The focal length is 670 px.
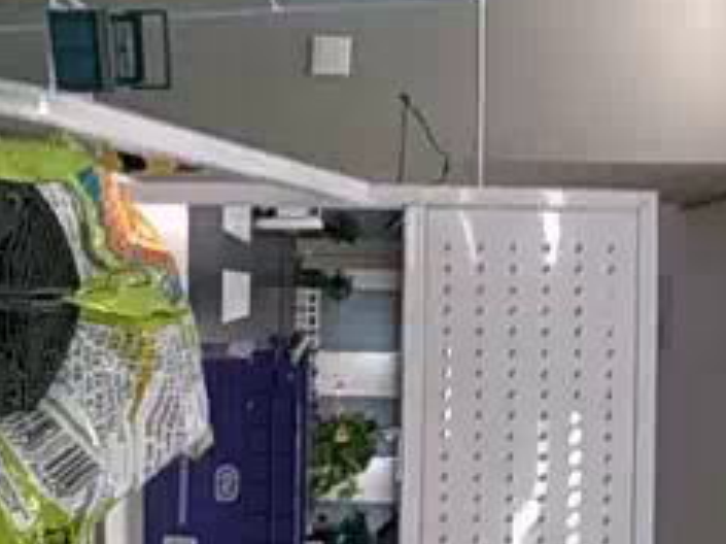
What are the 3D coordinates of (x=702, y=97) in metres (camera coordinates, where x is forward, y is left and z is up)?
(2.219, -1.061, 0.548)

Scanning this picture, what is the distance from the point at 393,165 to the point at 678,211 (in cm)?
155.0

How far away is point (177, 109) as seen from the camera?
2.21 metres

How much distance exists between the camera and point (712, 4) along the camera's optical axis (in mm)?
2229

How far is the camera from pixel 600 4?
7.307 feet

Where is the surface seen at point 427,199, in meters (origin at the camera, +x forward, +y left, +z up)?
(0.517, -0.048, 0.055)

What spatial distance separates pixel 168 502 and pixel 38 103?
1.24 m

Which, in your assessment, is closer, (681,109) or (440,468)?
(440,468)

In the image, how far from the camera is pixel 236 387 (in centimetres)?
133.7

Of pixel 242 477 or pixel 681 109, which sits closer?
pixel 242 477

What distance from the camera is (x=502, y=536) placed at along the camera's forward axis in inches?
20.42

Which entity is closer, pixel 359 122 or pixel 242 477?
pixel 242 477

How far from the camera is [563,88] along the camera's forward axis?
222.0 centimetres

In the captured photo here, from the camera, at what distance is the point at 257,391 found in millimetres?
1332

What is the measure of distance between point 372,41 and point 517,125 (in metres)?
0.54

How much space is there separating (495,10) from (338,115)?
0.60 meters

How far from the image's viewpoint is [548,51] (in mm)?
2223

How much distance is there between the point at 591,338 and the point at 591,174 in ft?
6.48

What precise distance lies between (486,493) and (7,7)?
2.37 meters

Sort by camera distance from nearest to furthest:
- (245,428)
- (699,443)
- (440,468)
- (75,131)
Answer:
(75,131)
(440,468)
(245,428)
(699,443)

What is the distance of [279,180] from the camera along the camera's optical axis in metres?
0.42

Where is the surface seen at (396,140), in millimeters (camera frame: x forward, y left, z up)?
(2219, -104, 426)

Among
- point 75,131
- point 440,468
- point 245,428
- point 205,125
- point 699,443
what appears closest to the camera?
point 75,131
